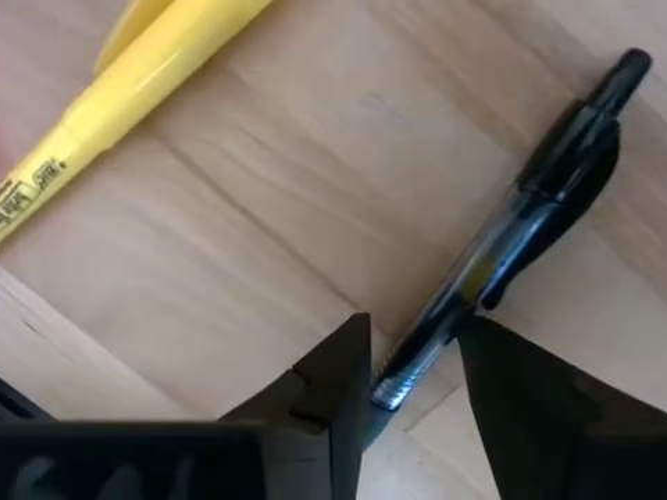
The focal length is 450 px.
Range to the black pen near 517,236 (metres)? Round it. Reply in plain English. Answer: Approximately 0.09 metres.
What is the distance between the black pen near 517,236 and pixel 398,242, measured point to point (metres)? Round it. Reply in plain English. Answer: I get 0.03 metres.
Estimate depth: pixel 499,64. In metres, please. Round it. Reply in plain English. Answer: About 0.09 metres from the camera.
Is pixel 398,242 more than 0.21 metres from where the picture was taken? (yes/no) Answer: no
Taking pixel 582,125 as the closer one, how much farther is pixel 139,202 (metres)? Round it. Reply in plain English. Answer: 0.03 metres more distance.
